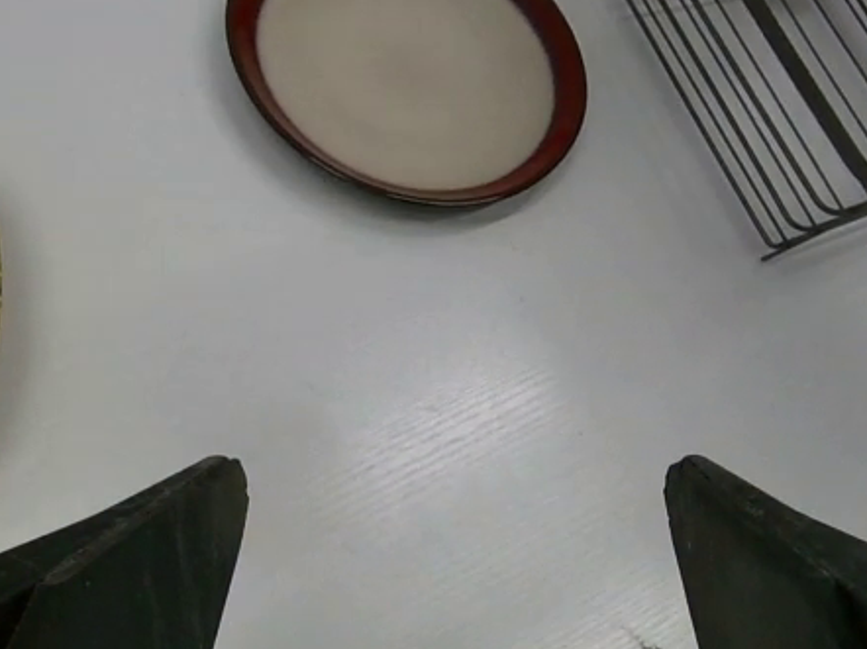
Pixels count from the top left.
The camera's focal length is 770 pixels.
which direction does the dish rack at [844, 140] have to move sideways to be centered in the pic?
Options: right | left

left

If the robot picked up the dish rack at [844, 140], which horizontal direction would it need to carry it to reach the plate at [395, 46]?
Options: left | right

left

fingertips past the dish rack at [844, 140] after moving the gripper 6.3 inches forward?
Options: Yes | No

No

